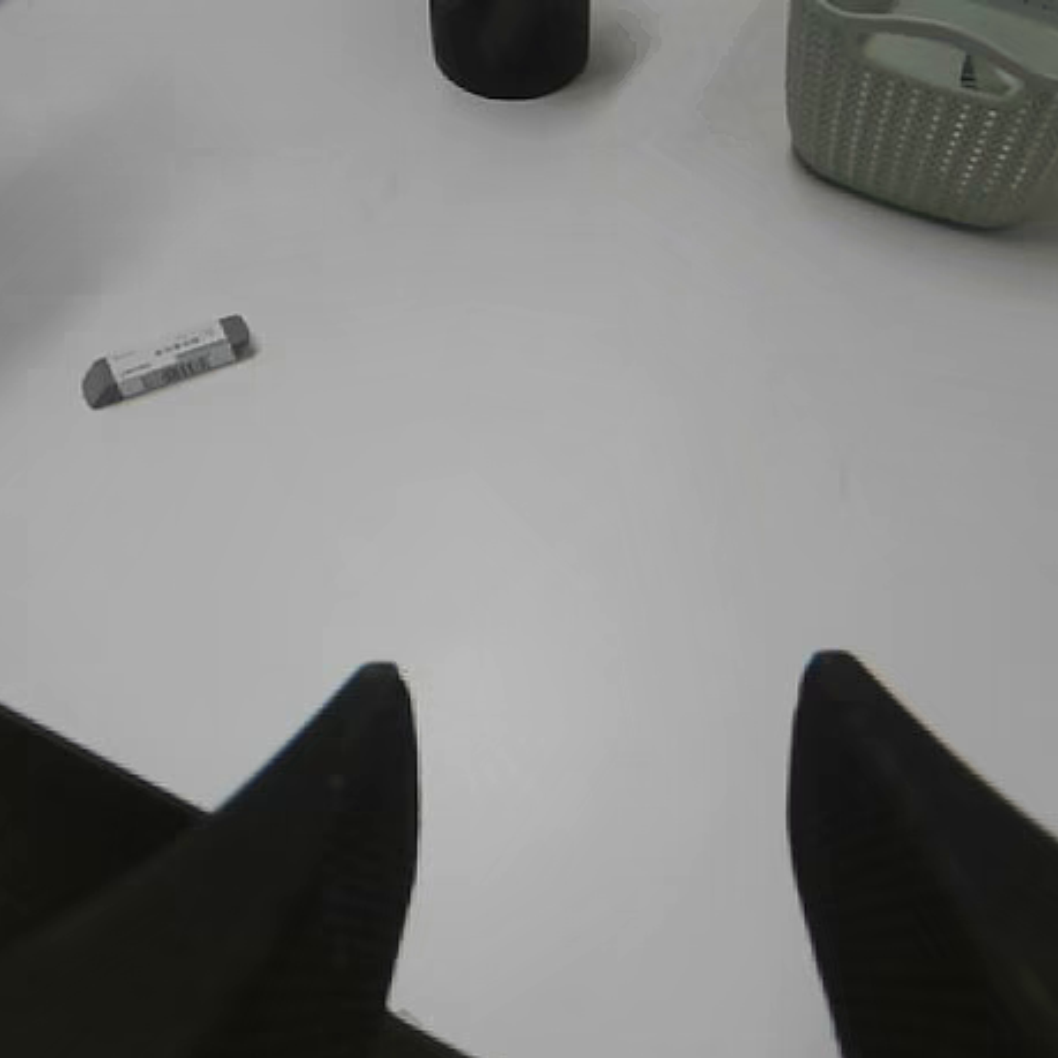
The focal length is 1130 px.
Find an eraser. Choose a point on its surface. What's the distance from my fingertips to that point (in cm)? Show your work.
Where the fingertips would meet: pixel (611, 748), depth ≈ 12.1 cm
Eraser: pixel (169, 360), depth ≈ 43.8 cm
Forward = object depth - fingertip depth = 43.8 - 12.1 = 31.7 cm
Right of the fingertips ≈ -17.3 cm
Down from the fingertips ≈ -8.4 cm
Total distance = √(forward² + right² + down²) = √(31.7² + (-17.3)² + (-8.4)²) = 37.1 cm
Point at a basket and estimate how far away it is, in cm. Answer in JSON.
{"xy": [953, 139], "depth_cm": 47.3}
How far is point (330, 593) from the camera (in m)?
0.40
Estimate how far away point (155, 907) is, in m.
0.07
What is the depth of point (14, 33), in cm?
56.2
